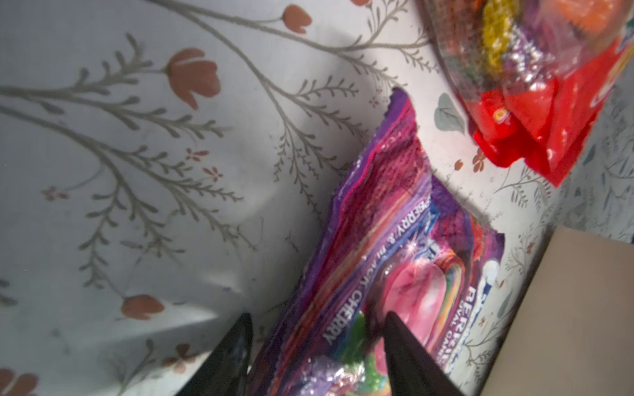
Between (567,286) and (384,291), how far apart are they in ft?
0.790

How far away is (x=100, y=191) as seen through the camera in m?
0.067

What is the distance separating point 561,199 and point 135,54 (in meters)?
0.358

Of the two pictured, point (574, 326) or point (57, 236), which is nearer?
point (57, 236)

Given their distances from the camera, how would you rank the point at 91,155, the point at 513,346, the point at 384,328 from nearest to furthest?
the point at 91,155 < the point at 384,328 < the point at 513,346

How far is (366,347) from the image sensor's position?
0.082 metres

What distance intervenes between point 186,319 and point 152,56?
85 millimetres

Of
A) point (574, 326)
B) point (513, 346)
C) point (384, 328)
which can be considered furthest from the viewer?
point (513, 346)

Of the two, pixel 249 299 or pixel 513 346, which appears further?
pixel 513 346

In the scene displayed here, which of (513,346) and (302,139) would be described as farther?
(513,346)

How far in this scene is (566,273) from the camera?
0.208 meters

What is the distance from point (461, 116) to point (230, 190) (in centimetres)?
13.9

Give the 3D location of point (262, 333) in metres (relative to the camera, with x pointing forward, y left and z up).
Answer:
(0.101, 0.025, -0.057)

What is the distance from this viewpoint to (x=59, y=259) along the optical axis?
0.065m

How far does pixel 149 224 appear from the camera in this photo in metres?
0.074

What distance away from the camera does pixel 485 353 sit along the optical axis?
0.734 feet

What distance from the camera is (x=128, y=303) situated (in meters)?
0.075

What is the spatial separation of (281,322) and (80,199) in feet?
0.234

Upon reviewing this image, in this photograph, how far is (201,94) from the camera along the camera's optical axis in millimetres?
73

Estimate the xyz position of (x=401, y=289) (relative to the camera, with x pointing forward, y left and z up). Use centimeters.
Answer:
(8.8, -3.3, -3.4)

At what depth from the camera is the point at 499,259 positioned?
0.123m

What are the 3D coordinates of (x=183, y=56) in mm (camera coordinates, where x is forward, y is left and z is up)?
(69, 41, 41)

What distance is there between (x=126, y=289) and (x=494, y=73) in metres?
0.162
